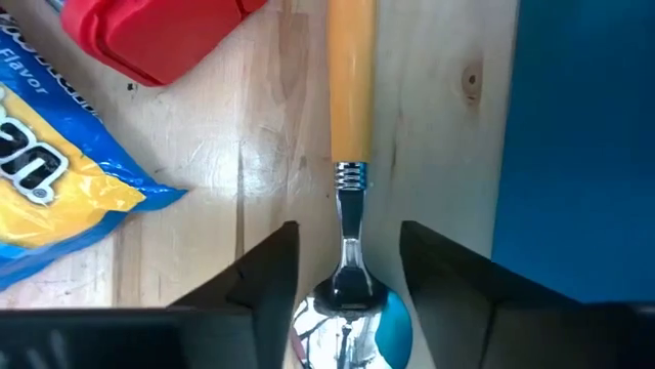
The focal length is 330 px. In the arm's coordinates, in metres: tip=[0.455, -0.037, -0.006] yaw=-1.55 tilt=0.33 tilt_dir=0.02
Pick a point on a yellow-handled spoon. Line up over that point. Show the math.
Yellow-handled spoon: at (351, 333)
Where the gripper would land: (357, 240)
Offset right in the image ~ -0.003 m
Offset up in the image ~ -0.022 m
Image right, in the arm's axes = (cos(yaw), sin(yaw)) = (cos(-1.55), sin(-1.55)) = (0.021, -1.000)
Image up, in the arm's axes = (-sin(yaw), cos(yaw)) = (1.000, 0.021)
Move = offset right * image right + offset up * image up = -0.003 * (0.021, -1.000) + (-0.022) * (1.000, 0.021) = (-0.022, 0.003) m
Target = tip + move = (0.455, -0.037) + (-0.022, 0.003) = (0.433, -0.034) m
Distance to move = sqrt((-0.022)**2 + 0.003**2) = 0.022 m
Lined up before moving (within 0.02 m)? 0.022 >= 0.02, so no
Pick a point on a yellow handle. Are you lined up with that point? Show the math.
Yellow handle: at (351, 27)
Where the gripper would land: (357, 240)
Offset right in the image ~ -0.003 m
Offset up in the image ~ 0.062 m
Image right, in the arm's axes = (cos(yaw), sin(yaw)) = (cos(-1.55), sin(-1.55)) = (0.021, -1.000)
Image up, in the arm's axes = (-sin(yaw), cos(yaw)) = (1.000, 0.021)
Move = offset right * image right + offset up * image up = -0.003 * (0.021, -1.000) + 0.062 * (1.000, 0.021) = (0.062, 0.004) m
Target = tip + move = (0.455, -0.037) + (0.062, 0.004) = (0.517, -0.033) m
Distance to move = sqrt(0.062**2 + 0.004**2) = 0.062 m
Lined up (within 0.02 m)? 0.062 >= 0.02, so no
